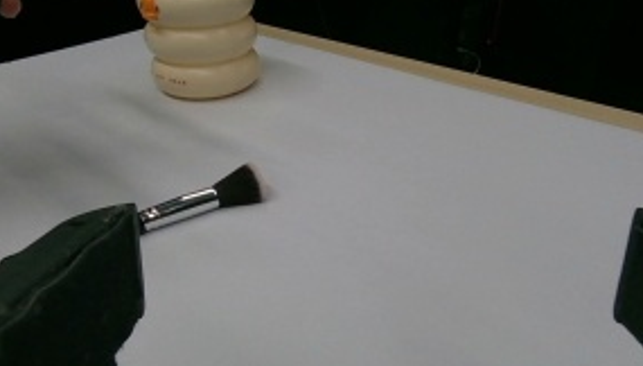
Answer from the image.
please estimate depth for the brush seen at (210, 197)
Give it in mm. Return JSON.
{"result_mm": 304}
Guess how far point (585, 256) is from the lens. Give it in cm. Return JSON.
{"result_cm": 26.7}
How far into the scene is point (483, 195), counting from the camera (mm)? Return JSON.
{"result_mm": 319}
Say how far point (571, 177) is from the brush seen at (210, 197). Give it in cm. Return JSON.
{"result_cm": 24.3}
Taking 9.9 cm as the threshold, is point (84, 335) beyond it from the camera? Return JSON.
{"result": false}
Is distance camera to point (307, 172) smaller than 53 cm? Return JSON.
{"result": true}
